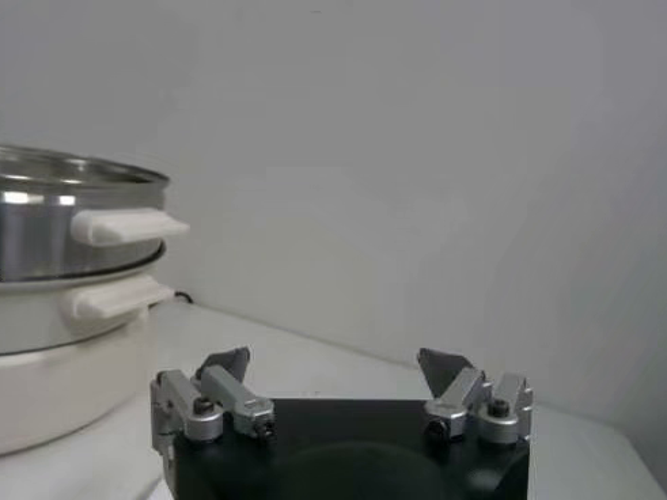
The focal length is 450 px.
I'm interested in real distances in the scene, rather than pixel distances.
Prompt: Estimate the distance that separates pixel (421, 203) and pixel (370, 431).
Response: roughly 488 millimetres

Prompt: From where the camera is, is pixel (370, 431) the more distant one compared to pixel (266, 252)? Return a boolean.
Response: false

Prompt: Quick sanity check: pixel (421, 203) more than 400 millimetres out from the camera? Return a boolean.
Response: true

Prompt: Depth-wise, how much farther is pixel (402, 94) than pixel (50, 261)?
Response: roughly 287 millimetres

Prompt: I want to know how far pixel (325, 351) is from the camera.
Response: roughly 649 millimetres

